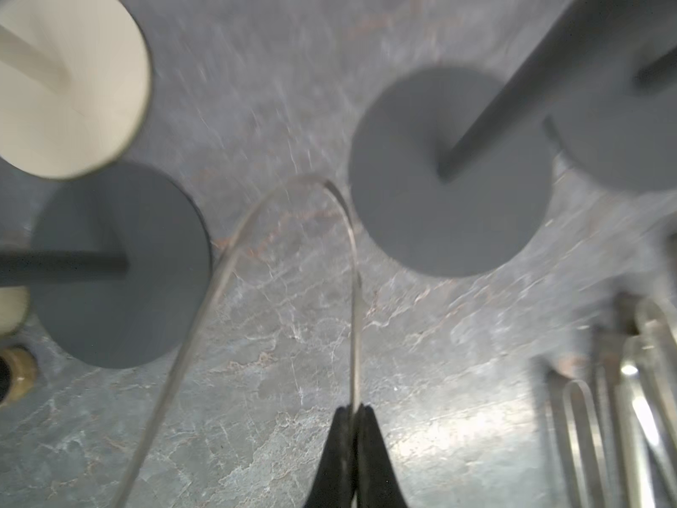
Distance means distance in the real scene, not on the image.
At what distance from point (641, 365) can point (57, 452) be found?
16.24 inches

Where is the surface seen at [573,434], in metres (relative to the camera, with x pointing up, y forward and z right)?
(-0.116, 0.184, 0.160)

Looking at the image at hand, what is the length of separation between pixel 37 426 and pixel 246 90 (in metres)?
0.282

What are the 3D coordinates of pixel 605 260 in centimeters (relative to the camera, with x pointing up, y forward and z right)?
(-0.4, 18.7, 18.5)

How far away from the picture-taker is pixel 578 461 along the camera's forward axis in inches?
7.18

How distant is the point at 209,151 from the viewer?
0.216m

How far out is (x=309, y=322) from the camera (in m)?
0.206

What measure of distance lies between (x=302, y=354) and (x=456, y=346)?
11.0 centimetres

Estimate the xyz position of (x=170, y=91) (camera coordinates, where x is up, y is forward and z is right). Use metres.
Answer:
(0.113, 0.220, -0.125)

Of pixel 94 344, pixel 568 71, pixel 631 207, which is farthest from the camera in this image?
pixel 94 344

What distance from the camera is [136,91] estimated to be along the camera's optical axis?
0.716 ft

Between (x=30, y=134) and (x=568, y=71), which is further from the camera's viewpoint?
(x=30, y=134)

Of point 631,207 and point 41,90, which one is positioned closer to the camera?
point 631,207

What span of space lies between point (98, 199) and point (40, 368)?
127 mm

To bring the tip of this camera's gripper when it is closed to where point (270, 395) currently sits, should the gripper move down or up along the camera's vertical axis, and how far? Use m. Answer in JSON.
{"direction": "down", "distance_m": 0.045}

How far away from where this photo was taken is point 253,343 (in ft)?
0.689

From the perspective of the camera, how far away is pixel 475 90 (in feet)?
0.653

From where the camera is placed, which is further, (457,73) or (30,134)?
(30,134)

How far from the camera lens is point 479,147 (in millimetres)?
136

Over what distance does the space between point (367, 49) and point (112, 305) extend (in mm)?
255

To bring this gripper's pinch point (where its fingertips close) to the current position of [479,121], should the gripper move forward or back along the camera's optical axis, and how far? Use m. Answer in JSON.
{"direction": "forward", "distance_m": 0.032}

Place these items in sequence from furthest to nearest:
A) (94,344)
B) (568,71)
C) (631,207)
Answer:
(94,344), (631,207), (568,71)

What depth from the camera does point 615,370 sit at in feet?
0.577

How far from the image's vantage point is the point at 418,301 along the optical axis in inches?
7.85

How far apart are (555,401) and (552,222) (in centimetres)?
11.6

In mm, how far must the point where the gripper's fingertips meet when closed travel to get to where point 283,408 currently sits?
132

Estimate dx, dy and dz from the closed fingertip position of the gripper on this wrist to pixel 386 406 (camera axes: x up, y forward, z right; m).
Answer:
(-0.051, 0.105, 0.029)
